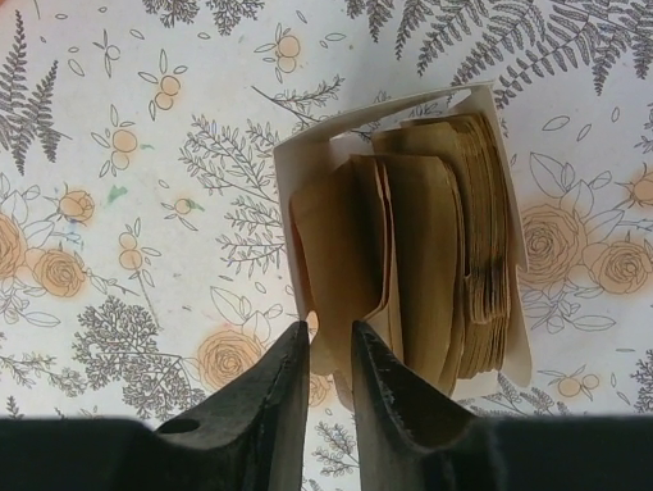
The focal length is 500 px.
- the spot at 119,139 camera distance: 0.256 m
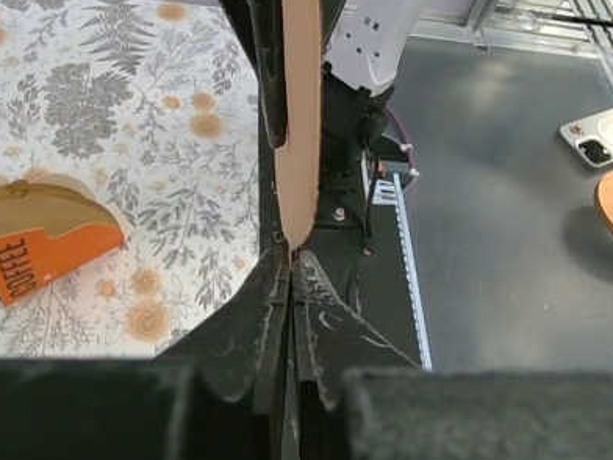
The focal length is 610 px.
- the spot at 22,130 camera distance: 0.683 m
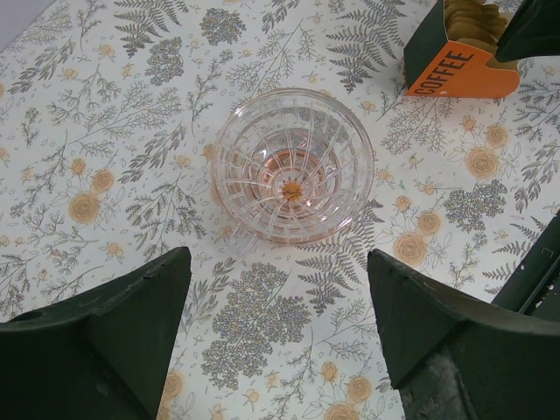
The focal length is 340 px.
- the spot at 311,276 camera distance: 0.414 m
